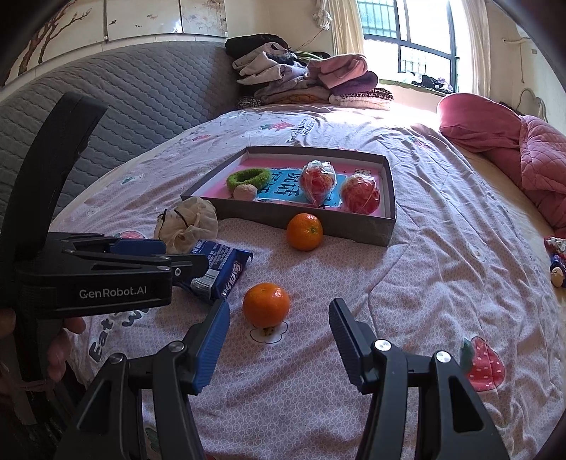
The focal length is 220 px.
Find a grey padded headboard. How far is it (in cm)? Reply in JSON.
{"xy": [124, 105], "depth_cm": 55.3}
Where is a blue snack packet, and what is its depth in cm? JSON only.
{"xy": [219, 270], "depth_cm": 19.1}
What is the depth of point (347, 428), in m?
0.102
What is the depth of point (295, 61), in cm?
110.8
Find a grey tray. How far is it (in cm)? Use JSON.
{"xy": [352, 228], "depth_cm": 23.3}
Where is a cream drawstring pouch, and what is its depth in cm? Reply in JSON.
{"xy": [188, 220], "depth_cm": 24.1}
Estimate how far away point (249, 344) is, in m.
0.163
